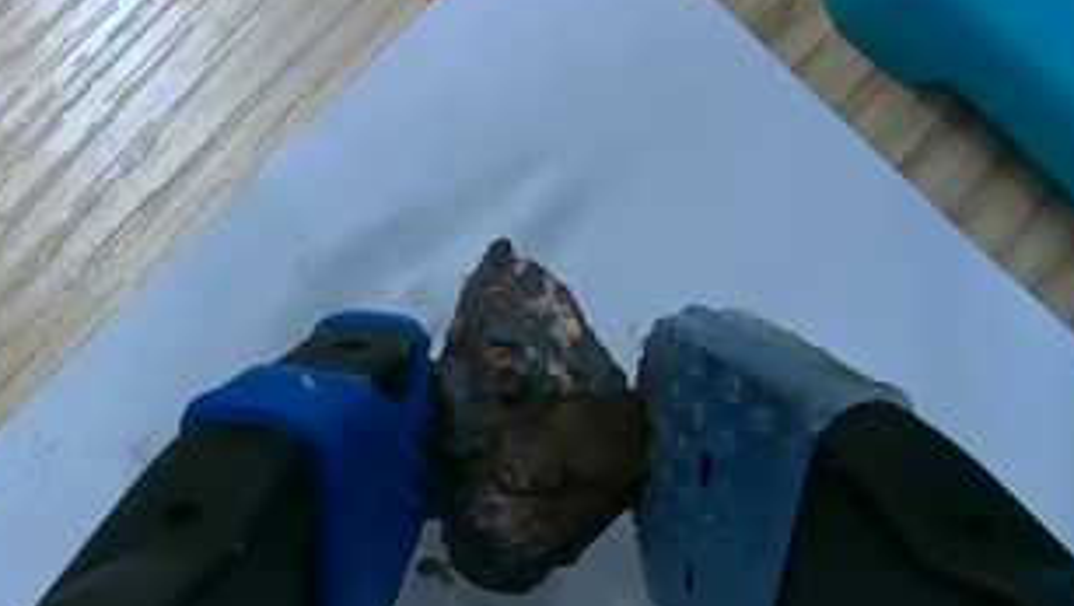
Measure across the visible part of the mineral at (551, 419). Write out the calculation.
Actual span ≈ 2.0 cm
Opposite edges: (440, 415), (649, 424)
Span in the image = √((649 − 440)² + (424 − 415)²) = 209 px
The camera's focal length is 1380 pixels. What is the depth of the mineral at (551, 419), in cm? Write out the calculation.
Depth = focal length × actual span / span in the image = 1380 × 2.0 / 209 = 13.2 cm
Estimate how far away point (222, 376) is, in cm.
13.1
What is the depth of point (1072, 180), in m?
0.14
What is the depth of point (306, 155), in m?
0.14
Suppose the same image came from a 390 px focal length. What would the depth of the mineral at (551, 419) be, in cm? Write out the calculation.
Depth = focal length × actual span / span in the image = 390 × 2.0 / 209 = 3.7 cm
